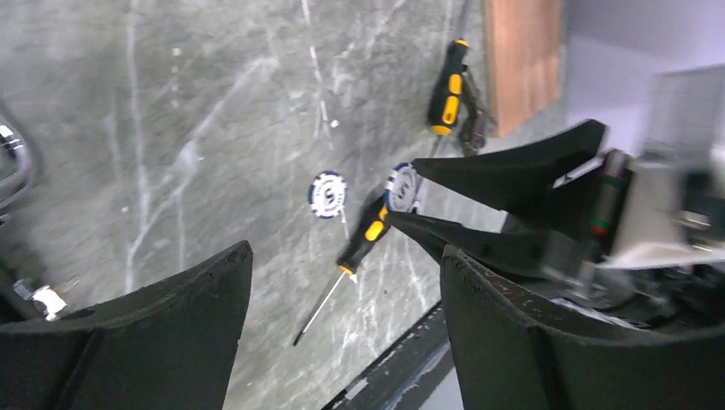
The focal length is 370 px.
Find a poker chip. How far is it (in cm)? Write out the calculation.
Position in the image: (326, 194)
Edge pixels: (327, 171), (327, 218)
Apparent span = 218 - 171 = 47 px
True span ~ 4.0 cm
Depth = focal length * true span / apparent span = 370 * 4.0 / 47 = 31.5 cm
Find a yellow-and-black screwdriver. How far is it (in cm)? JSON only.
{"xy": [444, 106], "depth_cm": 37.5}
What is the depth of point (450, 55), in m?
0.392
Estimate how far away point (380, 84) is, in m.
0.336
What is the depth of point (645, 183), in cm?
16.4
